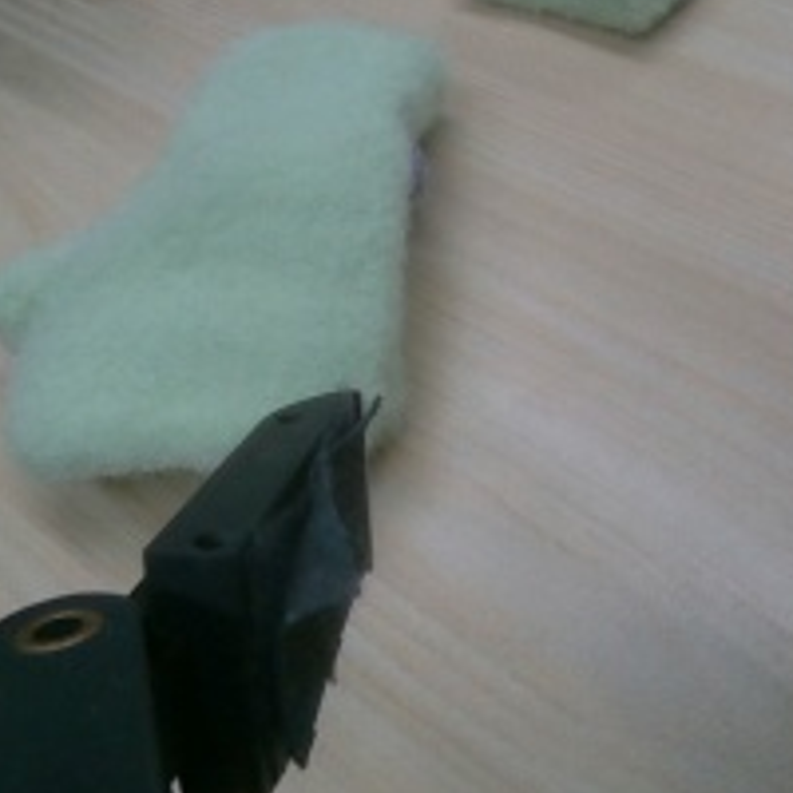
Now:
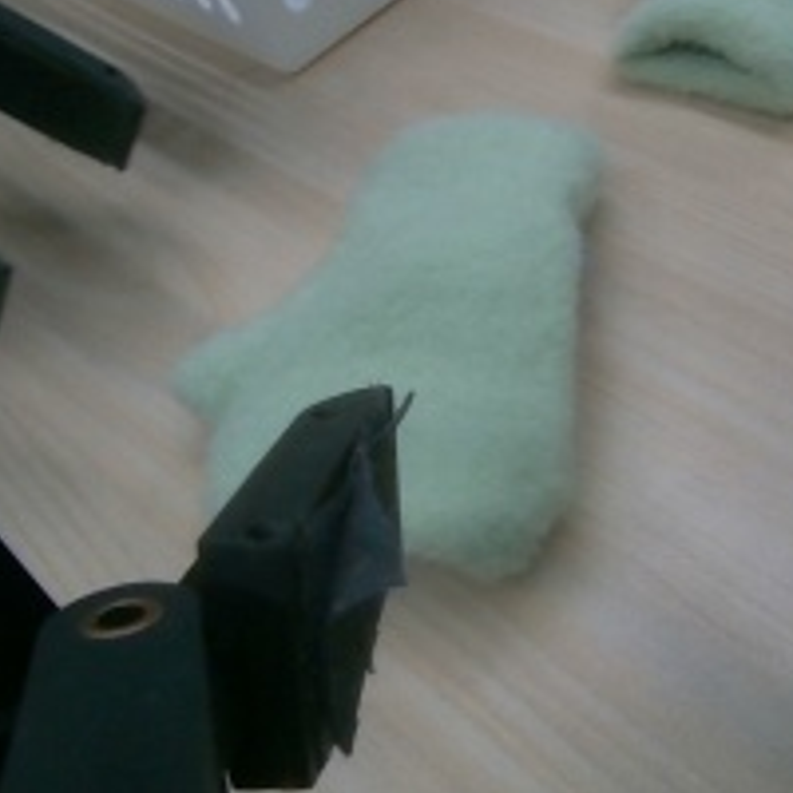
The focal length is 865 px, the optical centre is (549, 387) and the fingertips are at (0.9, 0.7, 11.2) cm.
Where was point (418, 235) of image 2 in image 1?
[237, 144]
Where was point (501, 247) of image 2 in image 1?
[327, 155]
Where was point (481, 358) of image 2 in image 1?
[300, 268]
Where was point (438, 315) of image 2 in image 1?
[256, 225]
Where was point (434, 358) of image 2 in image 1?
[250, 270]
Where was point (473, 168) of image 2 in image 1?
[303, 78]
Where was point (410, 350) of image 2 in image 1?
[225, 262]
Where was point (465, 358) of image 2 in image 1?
[284, 269]
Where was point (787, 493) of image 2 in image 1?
[635, 411]
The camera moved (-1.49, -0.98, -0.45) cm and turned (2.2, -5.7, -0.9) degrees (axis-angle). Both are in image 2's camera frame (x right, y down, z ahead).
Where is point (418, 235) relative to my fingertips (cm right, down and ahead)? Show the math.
Match in image 1: (237, 144)
Lens distortion: small
Without the rotation = (237, 144) rotated by (-2.2, 5.7, 0.9) degrees = (337, 182)
Disparity in x = 337 - 418 = -81 px
Pixels from centre = 337 - 549 = -212 px
Depth = (focal length * move right - pixels from centre * move ahead) / disparity = (865 * (-1.49) - (-212) * (-0.45)) / (-81) = (-1288.85 - 95.4) / (-81) = -1384.25 / (-81) = 17.1 cm
Right of the camera = (x - centre x) * depth / focal length = (418 - 549) * 17.1 / 865 = -2.6 cm
Down from the camera = (y - centre y) * depth / focal length = (235 - 387) * 17.1 / 865 = -3.0 cm
From the fingertips = (right, down, depth) - fingertips = (-2.6, -3.0, 17.1) - (0.9, 0.7, 11.2) = (-3.5, -3.7, 5.9) cm
Between the fingers? no
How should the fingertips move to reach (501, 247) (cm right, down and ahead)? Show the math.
Match in image 1: (327, 155)
Lens distortion: small
Without the rotation = (327, 155) rotated by (-2.2, 5.7, 0.9) degrees = (422, 192)
Disparity in x = 422 - 501 = -79 px
Pixels from centre = 422 - 549 = -127 px
Depth = (focal length * move right - pixels from centre * move ahead) / disparity = (865 * (-1.49) - (-127) * (-0.45)) / (-79) = (-1288.85 - 57.15) / (-79) = -1346 / (-79) = 17.0 cm
Right of the camera = (x - centre x) * depth / focal length = (501 - 549) * 17.0 / 865 = -0.9 cm
Down from the camera = (y - centre y) * depth / focal length = (247 - 387) * 17.0 / 865 = -2.8 cm
From the fingertips = (right, down, depth) - fingertips = (-0.9, -2.8, 17.0) - (0.9, 0.7, 11.2) = (-1.8, -3.5, 5.8) cm
Between the fingers? no
